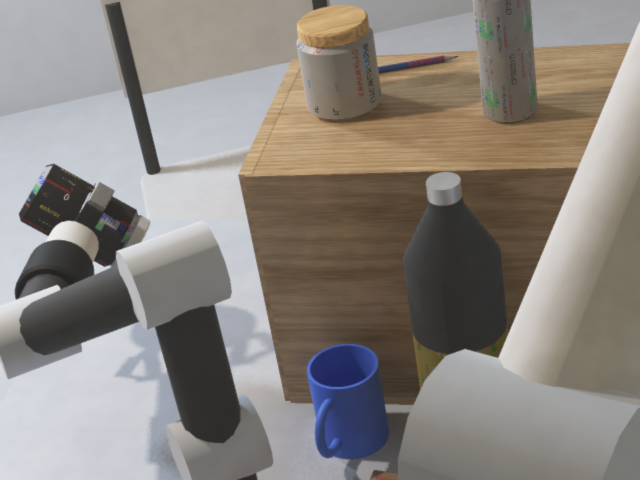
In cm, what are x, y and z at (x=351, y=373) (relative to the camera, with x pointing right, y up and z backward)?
(3.2, -13.6, -137.0)

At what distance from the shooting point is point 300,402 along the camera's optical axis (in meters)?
1.43

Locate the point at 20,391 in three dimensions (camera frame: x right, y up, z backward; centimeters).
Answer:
(-33.9, -17.1, -151.9)

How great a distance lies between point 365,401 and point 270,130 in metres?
0.29

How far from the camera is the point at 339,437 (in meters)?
1.33

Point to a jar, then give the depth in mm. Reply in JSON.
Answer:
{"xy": [67, 203], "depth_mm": 1438}

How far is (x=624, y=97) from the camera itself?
0.74 m

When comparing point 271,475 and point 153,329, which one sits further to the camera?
point 153,329

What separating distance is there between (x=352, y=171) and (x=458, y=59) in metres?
0.24

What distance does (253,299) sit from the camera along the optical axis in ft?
5.26

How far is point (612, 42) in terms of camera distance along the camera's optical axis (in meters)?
3.88

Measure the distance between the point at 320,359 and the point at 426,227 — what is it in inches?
9.32

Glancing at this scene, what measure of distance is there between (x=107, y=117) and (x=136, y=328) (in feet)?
8.01

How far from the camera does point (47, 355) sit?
48.22 inches

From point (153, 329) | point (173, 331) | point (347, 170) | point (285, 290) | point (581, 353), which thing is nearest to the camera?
point (581, 353)

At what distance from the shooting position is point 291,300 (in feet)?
4.44

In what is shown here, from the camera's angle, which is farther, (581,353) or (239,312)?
(239,312)

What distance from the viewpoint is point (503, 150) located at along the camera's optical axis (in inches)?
49.22
